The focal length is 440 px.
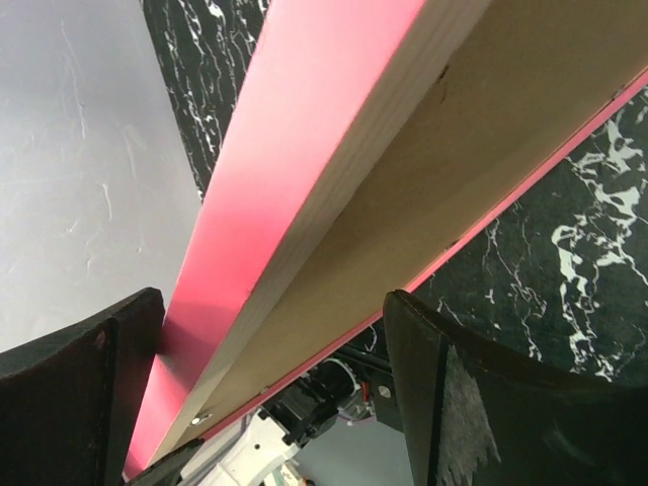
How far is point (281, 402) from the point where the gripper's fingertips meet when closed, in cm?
46.7

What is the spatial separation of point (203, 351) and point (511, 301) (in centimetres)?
38.2

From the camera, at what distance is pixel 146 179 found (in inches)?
27.97

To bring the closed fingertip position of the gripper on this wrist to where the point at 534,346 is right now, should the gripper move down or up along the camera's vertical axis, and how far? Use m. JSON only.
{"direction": "down", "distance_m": 0.083}

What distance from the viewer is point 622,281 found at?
36.6 cm

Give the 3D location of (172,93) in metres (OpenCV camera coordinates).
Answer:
(-0.241, -0.237, 0.681)

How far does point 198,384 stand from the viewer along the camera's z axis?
144mm

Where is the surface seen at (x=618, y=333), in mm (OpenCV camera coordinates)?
(248, 77, 385)

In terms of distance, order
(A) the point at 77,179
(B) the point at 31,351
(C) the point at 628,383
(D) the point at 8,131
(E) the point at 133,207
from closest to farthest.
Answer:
(B) the point at 31,351, (C) the point at 628,383, (D) the point at 8,131, (A) the point at 77,179, (E) the point at 133,207

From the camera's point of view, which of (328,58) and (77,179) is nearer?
(328,58)

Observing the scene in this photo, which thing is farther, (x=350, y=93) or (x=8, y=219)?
(x=8, y=219)

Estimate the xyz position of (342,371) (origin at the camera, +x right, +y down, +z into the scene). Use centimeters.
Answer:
(2.6, 18.7, 64.2)

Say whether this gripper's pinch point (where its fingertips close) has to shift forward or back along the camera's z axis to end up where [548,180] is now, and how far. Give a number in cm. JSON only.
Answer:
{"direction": "forward", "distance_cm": 22.3}

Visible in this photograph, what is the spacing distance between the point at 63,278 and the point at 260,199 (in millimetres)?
674

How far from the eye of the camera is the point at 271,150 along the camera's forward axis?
80 mm

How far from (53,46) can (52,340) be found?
66.6 cm

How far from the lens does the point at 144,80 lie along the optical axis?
0.687 meters

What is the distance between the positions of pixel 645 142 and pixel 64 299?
2.348 feet

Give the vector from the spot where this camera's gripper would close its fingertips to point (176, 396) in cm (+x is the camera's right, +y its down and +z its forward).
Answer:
(-3.5, 3.6, 0.6)

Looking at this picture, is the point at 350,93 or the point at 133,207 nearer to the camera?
the point at 350,93

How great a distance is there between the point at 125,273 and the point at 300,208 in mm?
705

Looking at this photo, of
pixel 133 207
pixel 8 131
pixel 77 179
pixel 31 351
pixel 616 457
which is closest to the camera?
pixel 616 457

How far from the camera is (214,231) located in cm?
10.0

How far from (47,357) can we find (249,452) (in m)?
0.520

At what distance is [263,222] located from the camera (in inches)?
3.50

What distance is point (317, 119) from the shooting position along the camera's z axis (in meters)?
0.072

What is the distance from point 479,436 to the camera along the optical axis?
0.077 meters
